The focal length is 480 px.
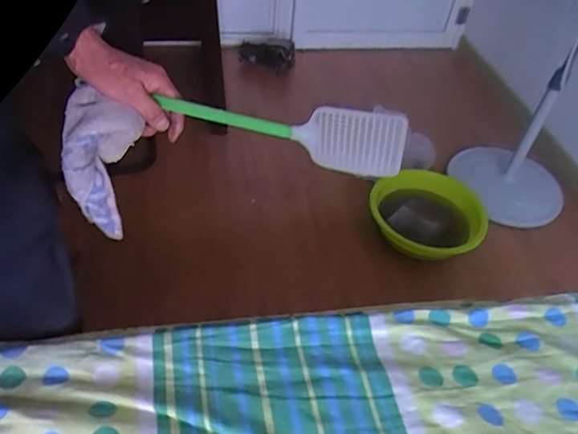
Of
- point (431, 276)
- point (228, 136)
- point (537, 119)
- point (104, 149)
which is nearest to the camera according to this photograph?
point (104, 149)

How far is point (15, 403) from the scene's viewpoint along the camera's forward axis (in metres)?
0.624

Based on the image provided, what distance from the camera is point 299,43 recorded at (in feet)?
7.598

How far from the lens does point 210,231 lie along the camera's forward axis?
169.2 centimetres

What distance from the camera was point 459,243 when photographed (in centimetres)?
153.1

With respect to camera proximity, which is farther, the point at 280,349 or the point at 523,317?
the point at 523,317

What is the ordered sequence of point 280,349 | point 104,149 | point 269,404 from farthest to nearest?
point 280,349, point 269,404, point 104,149

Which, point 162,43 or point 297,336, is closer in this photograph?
point 297,336

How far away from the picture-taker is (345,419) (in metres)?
0.652

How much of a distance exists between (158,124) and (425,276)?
3.959 ft

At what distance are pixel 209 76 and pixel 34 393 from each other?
45.63 inches

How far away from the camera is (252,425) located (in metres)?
0.632

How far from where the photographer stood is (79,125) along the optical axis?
51.8cm

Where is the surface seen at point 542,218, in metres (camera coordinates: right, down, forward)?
(0.936, 0.004, 1.767)

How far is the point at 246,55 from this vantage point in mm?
2171

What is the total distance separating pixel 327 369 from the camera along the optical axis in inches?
27.71

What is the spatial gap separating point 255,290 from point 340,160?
1.035m

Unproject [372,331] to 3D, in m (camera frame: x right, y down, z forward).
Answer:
(0.132, 0.180, 0.752)

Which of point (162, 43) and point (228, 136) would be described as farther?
point (228, 136)

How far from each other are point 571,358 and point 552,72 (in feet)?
3.837

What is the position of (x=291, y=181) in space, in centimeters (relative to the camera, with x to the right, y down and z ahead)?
(1.0, -12.8, 171.8)

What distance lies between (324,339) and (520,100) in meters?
1.955

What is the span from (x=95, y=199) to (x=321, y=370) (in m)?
0.396
